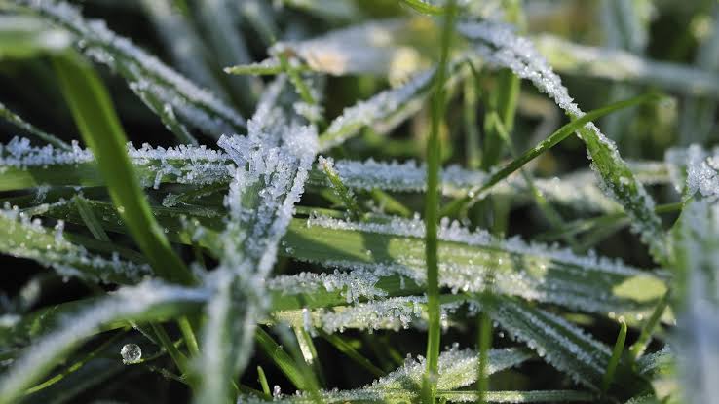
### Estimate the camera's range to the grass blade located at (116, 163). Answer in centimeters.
10.0cm.

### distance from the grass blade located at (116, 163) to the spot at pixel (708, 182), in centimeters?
6.9cm.

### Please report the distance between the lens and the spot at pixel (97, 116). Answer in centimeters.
9.7cm.

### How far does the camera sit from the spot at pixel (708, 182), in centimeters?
11.6cm.

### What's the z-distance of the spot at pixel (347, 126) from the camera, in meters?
0.134m.

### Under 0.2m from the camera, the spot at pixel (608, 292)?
Yes.

